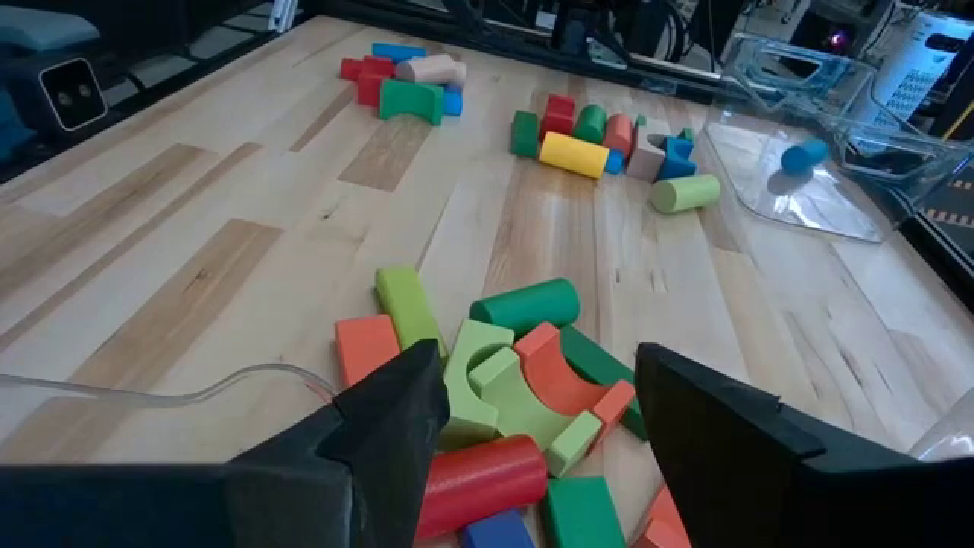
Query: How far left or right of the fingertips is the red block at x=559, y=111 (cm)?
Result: From here, 5 cm right.
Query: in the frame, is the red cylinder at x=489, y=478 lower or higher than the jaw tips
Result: In the frame, the red cylinder at x=489, y=478 appears lower than the jaw tips.
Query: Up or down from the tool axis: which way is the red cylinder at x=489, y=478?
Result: To aim directly at the red cylinder at x=489, y=478, the end effector must shift, in its own frame, down.
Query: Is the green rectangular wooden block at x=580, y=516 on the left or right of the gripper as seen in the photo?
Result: It's right for the green rectangular wooden block at x=580, y=516.
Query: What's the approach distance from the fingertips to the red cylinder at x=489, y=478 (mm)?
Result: The red cylinder at x=489, y=478 is 62 mm ahead.
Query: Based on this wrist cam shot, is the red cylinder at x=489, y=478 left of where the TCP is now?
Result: Yep
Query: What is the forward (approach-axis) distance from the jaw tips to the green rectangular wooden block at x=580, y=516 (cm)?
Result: 6 cm ahead.
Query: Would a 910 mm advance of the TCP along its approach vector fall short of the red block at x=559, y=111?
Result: Nope
